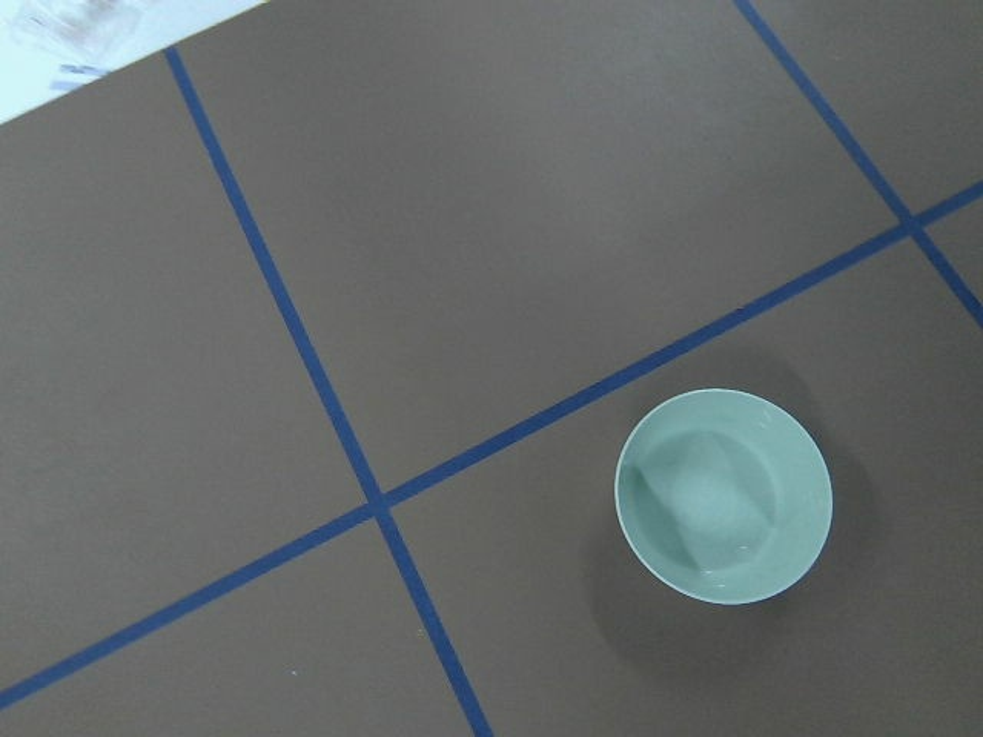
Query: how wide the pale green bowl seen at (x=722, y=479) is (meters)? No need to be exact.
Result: 0.12
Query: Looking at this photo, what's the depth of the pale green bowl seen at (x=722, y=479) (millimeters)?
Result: 433
